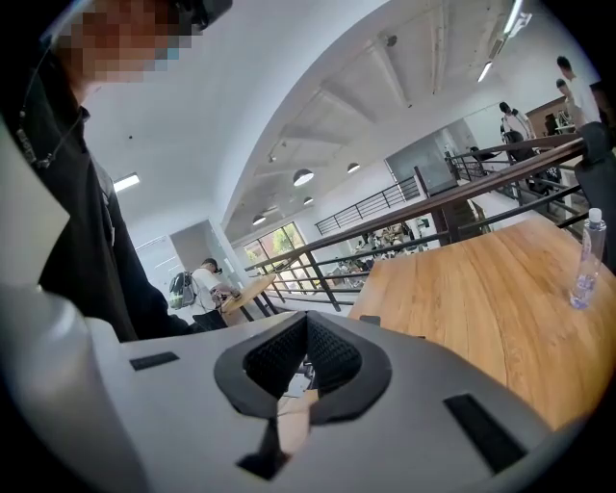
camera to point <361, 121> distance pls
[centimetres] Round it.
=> Around 404 cm.
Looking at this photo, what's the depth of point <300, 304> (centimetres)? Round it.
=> Around 212 cm.
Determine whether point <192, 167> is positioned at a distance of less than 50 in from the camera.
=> No.
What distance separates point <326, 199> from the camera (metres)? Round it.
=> Around 7.48 m.
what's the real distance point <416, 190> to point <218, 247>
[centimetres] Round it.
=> Around 691 cm.
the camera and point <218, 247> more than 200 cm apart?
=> Yes.
